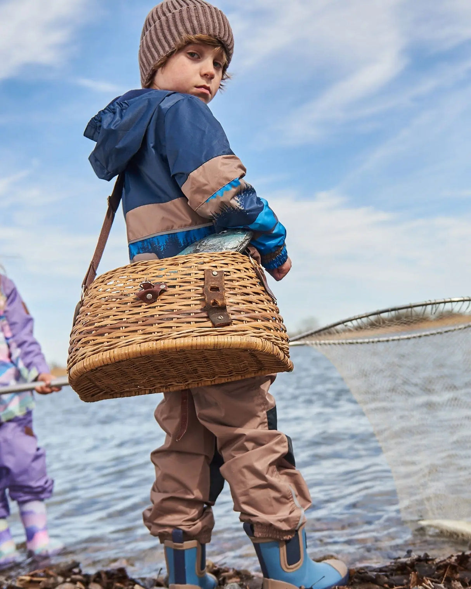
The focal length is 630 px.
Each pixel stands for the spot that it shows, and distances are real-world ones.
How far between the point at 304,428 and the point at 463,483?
455 centimetres

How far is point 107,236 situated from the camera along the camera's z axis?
256 centimetres

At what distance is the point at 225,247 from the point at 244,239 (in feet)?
0.29

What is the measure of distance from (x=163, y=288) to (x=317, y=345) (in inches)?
58.9

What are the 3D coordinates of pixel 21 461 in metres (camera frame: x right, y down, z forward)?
(-1.42, 1.11, 4.21)

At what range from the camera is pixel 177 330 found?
196 cm

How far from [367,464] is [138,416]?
6.93m

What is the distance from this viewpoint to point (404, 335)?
3336 mm

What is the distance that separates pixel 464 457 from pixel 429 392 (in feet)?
1.23

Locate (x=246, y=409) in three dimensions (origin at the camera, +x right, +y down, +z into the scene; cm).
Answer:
(4, 42, 233)

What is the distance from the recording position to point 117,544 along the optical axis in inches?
161

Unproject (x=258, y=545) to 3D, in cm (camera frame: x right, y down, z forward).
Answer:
(9, 94, 236)

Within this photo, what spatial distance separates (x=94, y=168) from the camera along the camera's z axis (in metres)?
2.58

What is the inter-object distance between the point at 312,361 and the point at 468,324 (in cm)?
2314

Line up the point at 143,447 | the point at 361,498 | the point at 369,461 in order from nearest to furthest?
the point at 361,498
the point at 369,461
the point at 143,447

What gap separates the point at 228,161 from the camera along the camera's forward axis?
85.9 inches

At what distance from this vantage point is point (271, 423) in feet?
7.84

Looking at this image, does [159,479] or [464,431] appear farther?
[464,431]

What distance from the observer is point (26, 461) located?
4.22 metres

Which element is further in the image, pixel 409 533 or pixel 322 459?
pixel 322 459

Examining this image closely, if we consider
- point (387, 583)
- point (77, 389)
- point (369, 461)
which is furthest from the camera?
point (369, 461)

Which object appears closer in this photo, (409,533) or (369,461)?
(409,533)

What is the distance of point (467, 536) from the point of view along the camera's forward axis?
3.25m
